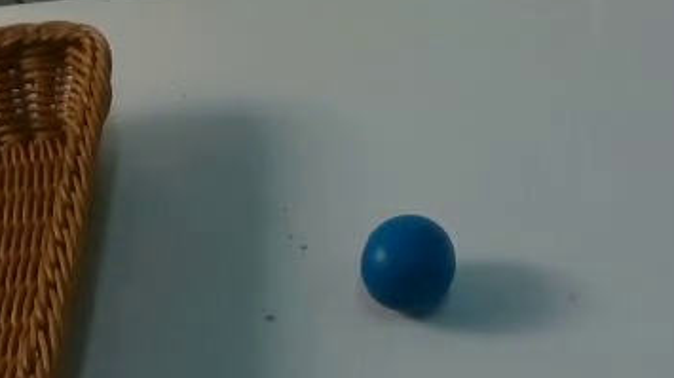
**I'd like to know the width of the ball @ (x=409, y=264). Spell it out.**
Four centimetres

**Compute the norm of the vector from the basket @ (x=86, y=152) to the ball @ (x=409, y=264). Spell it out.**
Seventeen centimetres

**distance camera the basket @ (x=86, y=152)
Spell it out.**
Fifty-seven centimetres

